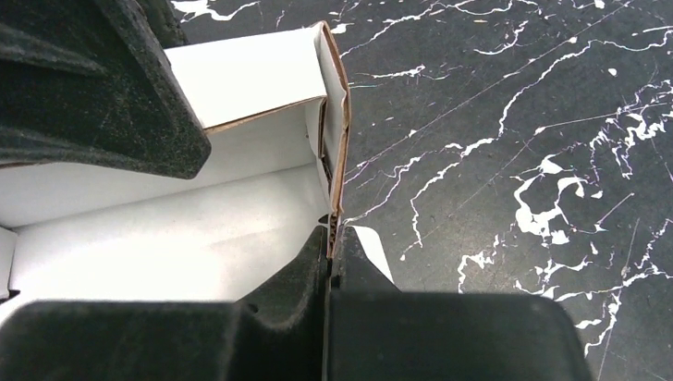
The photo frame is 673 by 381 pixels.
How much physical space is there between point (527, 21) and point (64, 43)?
0.720ft

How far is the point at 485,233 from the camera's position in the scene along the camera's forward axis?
0.552 ft

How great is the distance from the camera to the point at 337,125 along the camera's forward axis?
0.381ft

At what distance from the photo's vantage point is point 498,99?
0.194 metres

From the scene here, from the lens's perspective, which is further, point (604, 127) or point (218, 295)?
point (604, 127)

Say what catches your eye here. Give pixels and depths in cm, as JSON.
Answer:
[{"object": "paper box", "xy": [175, 239], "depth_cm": 16.2}]

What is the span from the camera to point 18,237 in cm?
16.0

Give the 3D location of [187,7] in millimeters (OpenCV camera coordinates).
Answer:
(-77, -94, 208)

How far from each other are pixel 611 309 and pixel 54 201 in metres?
0.220

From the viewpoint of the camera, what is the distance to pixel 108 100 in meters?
0.083

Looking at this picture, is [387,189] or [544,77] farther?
[544,77]

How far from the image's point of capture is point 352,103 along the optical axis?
0.190 metres

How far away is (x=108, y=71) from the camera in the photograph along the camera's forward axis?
0.079m

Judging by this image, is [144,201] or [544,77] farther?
[544,77]

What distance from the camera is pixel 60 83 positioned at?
0.253 feet

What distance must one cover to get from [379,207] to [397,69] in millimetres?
74

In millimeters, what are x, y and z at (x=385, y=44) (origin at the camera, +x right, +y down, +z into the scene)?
(25, -75, 204)
